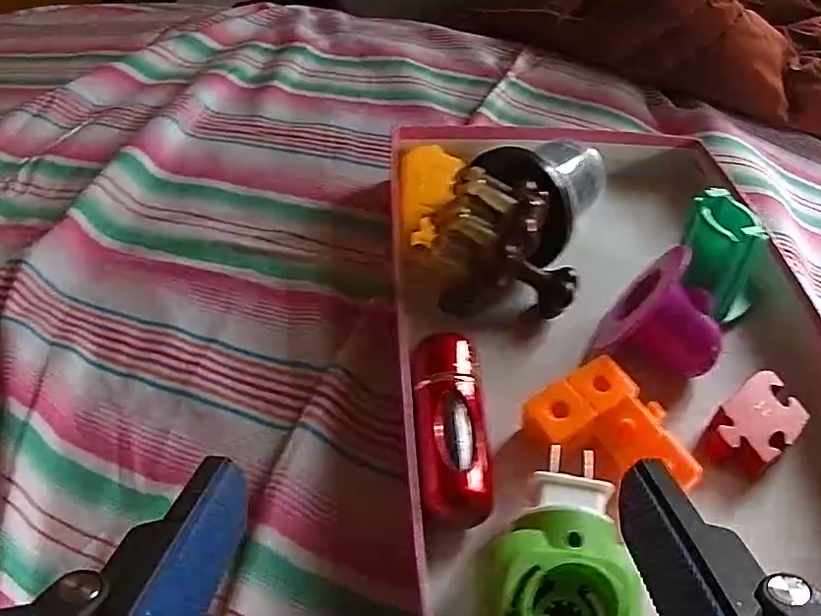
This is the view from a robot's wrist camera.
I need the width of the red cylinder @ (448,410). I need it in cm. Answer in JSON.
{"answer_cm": 2.4}
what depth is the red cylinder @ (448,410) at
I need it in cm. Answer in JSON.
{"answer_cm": 20.2}
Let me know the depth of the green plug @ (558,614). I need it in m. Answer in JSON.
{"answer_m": 0.148}
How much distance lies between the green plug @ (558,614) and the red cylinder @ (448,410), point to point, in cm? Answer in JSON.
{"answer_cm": 7.9}
